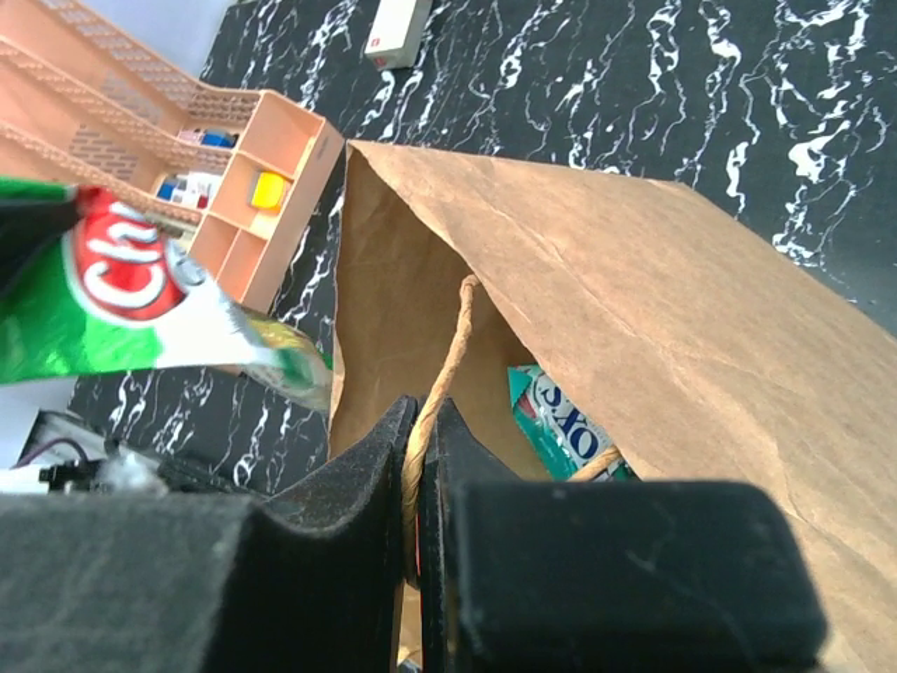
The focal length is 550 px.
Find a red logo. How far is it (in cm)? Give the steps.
Location: (122, 272)
Endpoints: (94, 188), (144, 320)
Span in pixels = √((144 - 94)² + (320 - 188)²) = 141 px
Physical span ≈ 7.9 cm
Distance from the camera = focal length × physical span / span in pixels = 550 × 7.9 / 141 = 30.8 cm
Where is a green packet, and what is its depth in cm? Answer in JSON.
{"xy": [101, 295], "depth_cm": 28.7}
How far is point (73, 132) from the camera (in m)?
0.714
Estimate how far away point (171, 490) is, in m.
0.626
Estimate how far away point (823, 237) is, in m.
0.426
